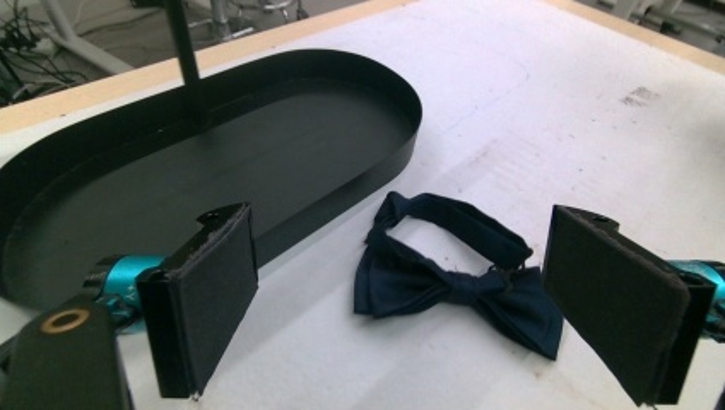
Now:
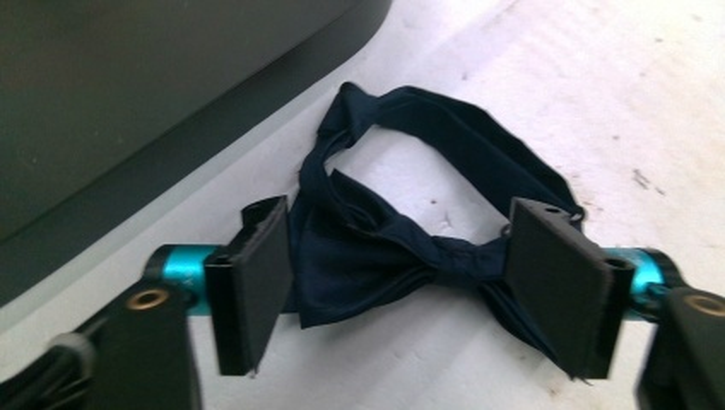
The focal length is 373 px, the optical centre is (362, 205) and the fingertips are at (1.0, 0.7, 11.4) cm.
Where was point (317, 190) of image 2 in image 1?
[379, 244]
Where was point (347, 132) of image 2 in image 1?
[393, 216]
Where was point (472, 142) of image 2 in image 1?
[467, 222]
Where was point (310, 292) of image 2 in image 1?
[375, 297]
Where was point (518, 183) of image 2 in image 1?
[497, 243]
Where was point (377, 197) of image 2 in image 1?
[413, 249]
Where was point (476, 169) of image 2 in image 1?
[472, 237]
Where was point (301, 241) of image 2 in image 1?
[369, 273]
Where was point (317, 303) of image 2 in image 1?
[378, 302]
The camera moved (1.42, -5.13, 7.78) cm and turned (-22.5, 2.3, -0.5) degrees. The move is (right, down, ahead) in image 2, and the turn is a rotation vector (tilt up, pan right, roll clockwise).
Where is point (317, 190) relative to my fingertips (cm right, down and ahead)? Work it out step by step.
In image 1: (379, 244)
Lens distortion: small
Corrected for the turn = (379, 244) rotated by (22.5, -2.3, 0.5) degrees = (364, 94)
Disparity in y = 94 − 190 = -96 px
Pixels from centre = 94 − 205 = -111 px
Depth = (focal length × move down − pixels from centre × move ahead) ÷ disparity = (373 × (-5.13) − (-111) × 7.78) ÷ (-96) = (-1913.49 − (-863.58)) ÷ (-96) = -1049.91 ÷ (-96) = 10.9 cm
Right of the camera = (x − centre x) × depth ÷ focal length = (317 − 362) × 10.9 ÷ 373 = -1.3 cm
Down from the camera = (y − centre y) × depth ÷ focal length = (190 − 205) × 10.9 ÷ 373 = -0.4 cm
Offset = (right, down, depth) − fingertips = (-1.3, -0.4, 10.9) − (1.0, 0.7, 11.4) = (-2.3, -1.1, -0.5) cm
Between the fingers? maybe
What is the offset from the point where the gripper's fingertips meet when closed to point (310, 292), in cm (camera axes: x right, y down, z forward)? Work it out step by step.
In image 1: (375, 297)
Lens distortion: small
Corrected for the turn = (375, 297) rotated by (22.5, -2.3, 0.5) degrees = (360, 148)
Disparity in y = 148 − 292 = -144 px
Pixels from centre = 148 − 205 = -57 px
Depth = (focal length × move down − pixels from centre × move ahead) ÷ disparity = (373 × (-5.13) − (-57) × 7.78) ÷ (-144) = (-1913.49 − (-443.46)) ÷ (-144) = -1470.03 ÷ (-144) = 10.2 cm
Right of the camera = (x − centre x) × depth ÷ focal length = (310 − 362) × 10.2 ÷ 373 = -1.4 cm
Down from the camera = (y − centre y) × depth ÷ focal length = (292 − 205) × 10.2 ÷ 373 = 2.4 cm
Offset = (right, down, depth) − fingertips = (-1.4, 2.4, 10.2) − (1.0, 0.7, 11.4) = (-2.4, 1.7, -1.2) cm
Between the fingers? maybe
